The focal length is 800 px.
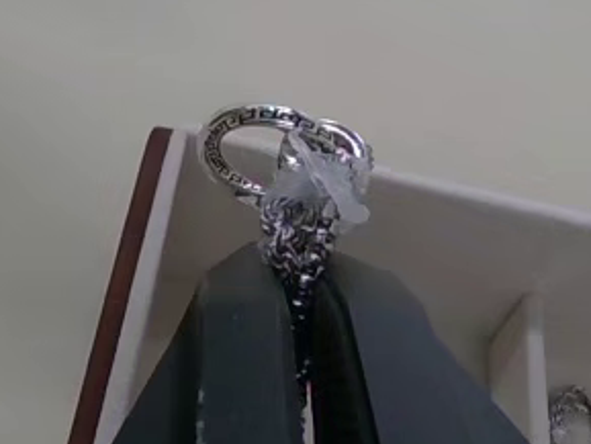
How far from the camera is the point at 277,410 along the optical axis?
0.223 ft

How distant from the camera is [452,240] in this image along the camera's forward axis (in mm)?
148

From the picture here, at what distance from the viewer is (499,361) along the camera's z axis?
0.555 feet

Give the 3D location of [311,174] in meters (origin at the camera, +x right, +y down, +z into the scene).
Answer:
(0.002, -0.005, 0.091)

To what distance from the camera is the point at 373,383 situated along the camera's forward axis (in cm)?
7.2

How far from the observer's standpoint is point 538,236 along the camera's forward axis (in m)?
0.145

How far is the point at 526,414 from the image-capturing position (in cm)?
15.5

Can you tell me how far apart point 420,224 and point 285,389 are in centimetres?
7.9

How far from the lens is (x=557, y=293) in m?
0.161

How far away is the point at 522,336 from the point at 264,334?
9.7cm

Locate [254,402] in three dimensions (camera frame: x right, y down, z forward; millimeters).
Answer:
(-4, 15, 69)

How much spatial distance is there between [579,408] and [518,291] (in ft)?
0.134

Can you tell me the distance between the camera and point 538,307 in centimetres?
16.1

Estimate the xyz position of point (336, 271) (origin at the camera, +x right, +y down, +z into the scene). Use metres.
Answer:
(0.004, 0.005, 0.090)

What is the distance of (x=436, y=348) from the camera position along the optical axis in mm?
78
